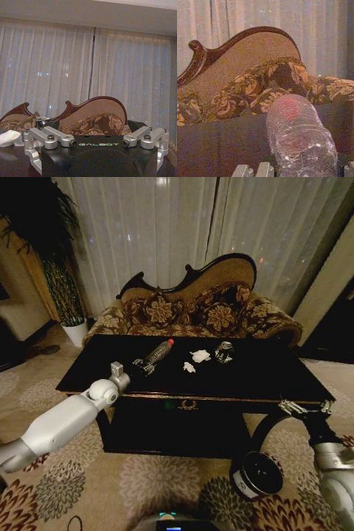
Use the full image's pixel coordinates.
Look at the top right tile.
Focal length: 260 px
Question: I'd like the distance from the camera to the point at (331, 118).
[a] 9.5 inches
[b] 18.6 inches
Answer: [b]

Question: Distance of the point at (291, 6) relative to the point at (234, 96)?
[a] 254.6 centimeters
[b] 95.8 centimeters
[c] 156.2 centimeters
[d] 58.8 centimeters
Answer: [c]

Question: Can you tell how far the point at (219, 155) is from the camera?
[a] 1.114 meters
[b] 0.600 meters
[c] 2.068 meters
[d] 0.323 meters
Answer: [d]

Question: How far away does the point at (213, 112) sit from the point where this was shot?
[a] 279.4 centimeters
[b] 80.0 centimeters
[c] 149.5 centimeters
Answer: [c]

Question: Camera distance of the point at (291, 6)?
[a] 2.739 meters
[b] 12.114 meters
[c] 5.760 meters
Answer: [a]

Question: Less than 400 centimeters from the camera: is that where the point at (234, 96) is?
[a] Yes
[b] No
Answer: [a]

